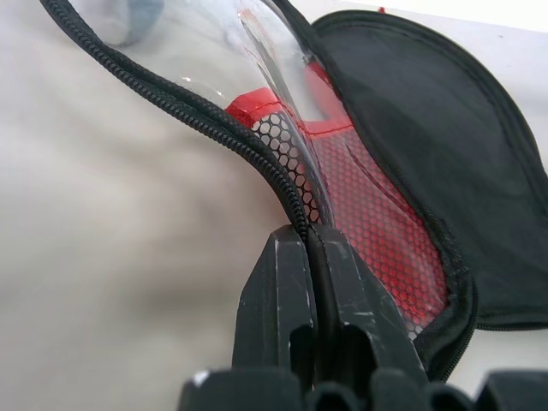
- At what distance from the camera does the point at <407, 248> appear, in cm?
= 14.2
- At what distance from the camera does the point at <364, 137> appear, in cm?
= 19.0
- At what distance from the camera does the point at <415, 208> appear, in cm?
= 16.4
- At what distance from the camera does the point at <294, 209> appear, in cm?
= 8.8
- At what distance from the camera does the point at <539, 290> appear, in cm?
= 19.0
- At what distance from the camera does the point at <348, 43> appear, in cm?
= 26.3
